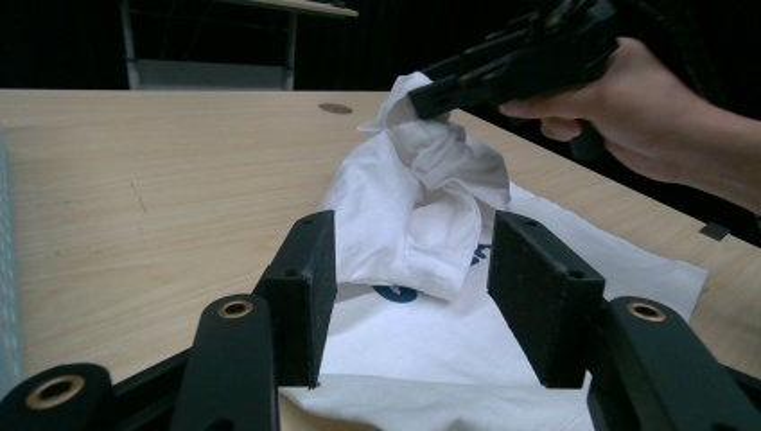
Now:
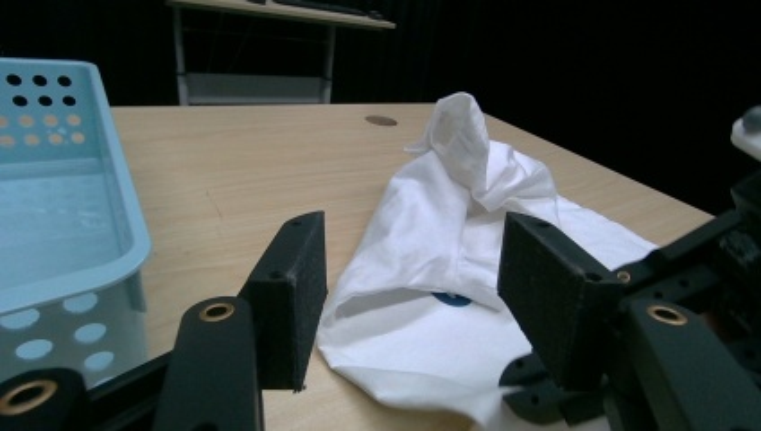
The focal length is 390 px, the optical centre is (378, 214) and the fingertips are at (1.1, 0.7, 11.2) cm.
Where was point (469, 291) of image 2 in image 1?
[417, 283]
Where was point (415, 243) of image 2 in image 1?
[359, 232]
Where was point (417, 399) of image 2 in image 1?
[347, 409]
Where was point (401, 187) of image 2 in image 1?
[347, 168]
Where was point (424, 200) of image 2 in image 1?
[372, 183]
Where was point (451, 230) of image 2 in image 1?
[399, 217]
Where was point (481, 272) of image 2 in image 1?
[430, 261]
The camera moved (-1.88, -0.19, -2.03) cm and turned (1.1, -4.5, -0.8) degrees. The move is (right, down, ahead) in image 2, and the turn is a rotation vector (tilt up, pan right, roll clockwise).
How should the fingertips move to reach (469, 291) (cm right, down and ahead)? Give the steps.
In image 1: (417, 283)
Lens distortion: small
Without the rotation = (417, 283) rotated by (-1.1, 4.5, 0.8) degrees = (447, 292)
Shift in x = 447 - 469 = -22 px
Pixels from centre = 447 - 378 = 69 px
Depth = (focal length * move right - pixels from centre * move ahead) / shift = (390 * (-1.88) - 69 * (-2.03)) / (-22) = (-733.2 - (-140.07)) / (-22) = -593.13 / (-22) = 27.0 cm
Right of the camera = (x - centre x) * depth / focal length = (469 - 378) * 27.0 / 390 = 6.3 cm
Down from the camera = (y - centre y) * depth / focal length = (291 - 214) * 27.0 / 390 = 5.3 cm
Offset = (right, down, depth) - fingertips = (6.3, 5.3, 27.0) - (1.1, 0.7, 11.2) = (5.2, 4.6, 15.8) cm
Between the fingers? no
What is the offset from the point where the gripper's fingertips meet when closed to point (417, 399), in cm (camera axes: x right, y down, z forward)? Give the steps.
In image 1: (347, 409)
Lens distortion: small
Without the rotation = (347, 409) rotated by (-1.1, 4.5, 0.8) degrees = (375, 418)
Shift in x = 375 - 417 = -42 px
Pixels from centre = 375 - 378 = -3 px
Depth = (focal length * move right - pixels from centre * move ahead) / shift = (390 * (-1.88) - (-3) * (-2.03)) / (-42) = (-733.2 - 6.09) / (-42) = -739.29 / (-42) = 17.6 cm
Right of the camera = (x - centre x) * depth / focal length = (417 - 378) * 17.6 / 390 = 1.8 cm
Down from the camera = (y - centre y) * depth / focal length = (399 - 214) * 17.6 / 390 = 8.3 cm
Offset = (right, down, depth) - fingertips = (1.8, 8.3, 17.6) - (1.1, 0.7, 11.2) = (0.7, 7.6, 6.4) cm
Between the fingers? no
